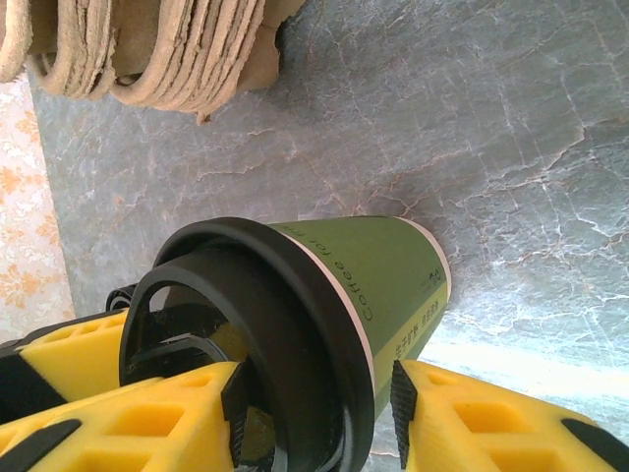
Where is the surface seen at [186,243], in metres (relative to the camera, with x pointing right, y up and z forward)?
(-0.040, -0.003, 0.115)

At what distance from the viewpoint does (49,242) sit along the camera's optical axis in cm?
54.2

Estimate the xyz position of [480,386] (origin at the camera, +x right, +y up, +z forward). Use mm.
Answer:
(31, -30, 73)

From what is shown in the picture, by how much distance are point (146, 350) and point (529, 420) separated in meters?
0.102

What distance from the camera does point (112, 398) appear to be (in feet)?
0.231

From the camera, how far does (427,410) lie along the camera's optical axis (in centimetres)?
6.6

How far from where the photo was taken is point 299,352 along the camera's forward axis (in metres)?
0.087

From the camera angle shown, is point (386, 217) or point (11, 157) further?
point (11, 157)

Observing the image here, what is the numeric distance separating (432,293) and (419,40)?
11.2 centimetres

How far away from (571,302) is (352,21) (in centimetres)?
16.1

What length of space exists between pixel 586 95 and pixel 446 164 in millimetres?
56

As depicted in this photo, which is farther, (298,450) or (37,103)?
(37,103)

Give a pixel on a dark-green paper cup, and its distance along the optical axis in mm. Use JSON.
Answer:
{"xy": [393, 270], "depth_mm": 126}

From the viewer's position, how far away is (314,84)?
20.9 centimetres

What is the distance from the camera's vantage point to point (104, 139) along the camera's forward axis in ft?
1.188

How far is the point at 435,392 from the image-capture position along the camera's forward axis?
0.071 m

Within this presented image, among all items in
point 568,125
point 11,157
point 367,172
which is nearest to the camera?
point 568,125

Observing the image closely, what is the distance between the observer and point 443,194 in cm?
17.6
